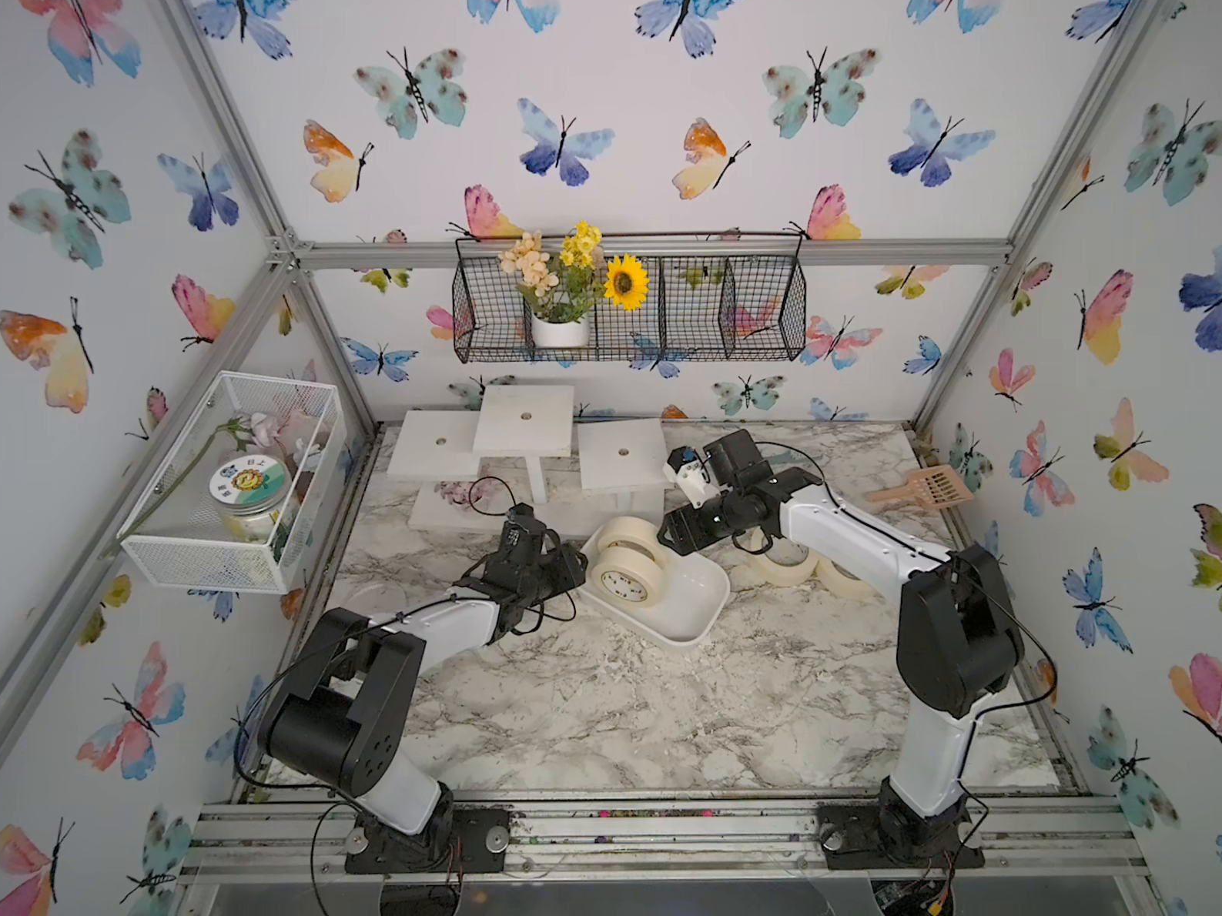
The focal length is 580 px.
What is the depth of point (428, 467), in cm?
95.6
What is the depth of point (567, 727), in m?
0.850
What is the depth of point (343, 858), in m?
0.737
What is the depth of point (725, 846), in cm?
75.3
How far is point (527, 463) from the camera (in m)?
0.998
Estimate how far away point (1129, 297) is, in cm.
75.8
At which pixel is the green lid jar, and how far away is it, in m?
(248, 491), 0.655 m
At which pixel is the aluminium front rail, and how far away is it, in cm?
(231, 839), 76.6 cm
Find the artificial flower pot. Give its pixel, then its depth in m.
(560, 303), 0.947 m
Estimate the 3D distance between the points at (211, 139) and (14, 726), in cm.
74.0
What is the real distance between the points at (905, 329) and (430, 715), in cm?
105.8
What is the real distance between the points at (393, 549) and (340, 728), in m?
0.621
